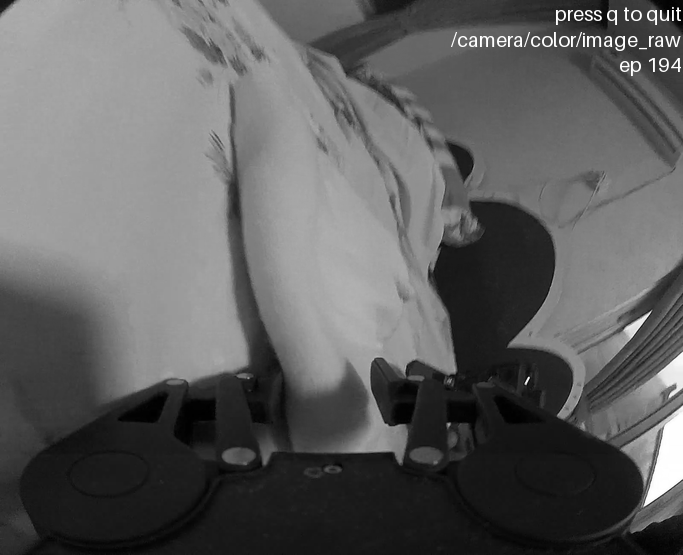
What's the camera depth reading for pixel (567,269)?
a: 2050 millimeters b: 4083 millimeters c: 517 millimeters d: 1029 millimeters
d
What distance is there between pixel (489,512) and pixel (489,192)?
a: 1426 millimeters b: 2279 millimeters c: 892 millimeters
a
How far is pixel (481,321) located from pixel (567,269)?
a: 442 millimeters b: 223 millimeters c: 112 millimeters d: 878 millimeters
a
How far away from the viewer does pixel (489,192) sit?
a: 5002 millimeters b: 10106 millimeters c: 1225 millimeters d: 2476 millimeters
c
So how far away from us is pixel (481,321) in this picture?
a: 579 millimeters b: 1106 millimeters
b
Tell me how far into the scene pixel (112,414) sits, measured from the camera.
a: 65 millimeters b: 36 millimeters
a
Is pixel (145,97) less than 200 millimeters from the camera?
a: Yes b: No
a
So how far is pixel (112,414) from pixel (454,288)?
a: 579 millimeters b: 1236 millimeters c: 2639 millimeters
b
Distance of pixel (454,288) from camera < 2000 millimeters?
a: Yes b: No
a
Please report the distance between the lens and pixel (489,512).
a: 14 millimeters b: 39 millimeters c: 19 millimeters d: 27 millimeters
b
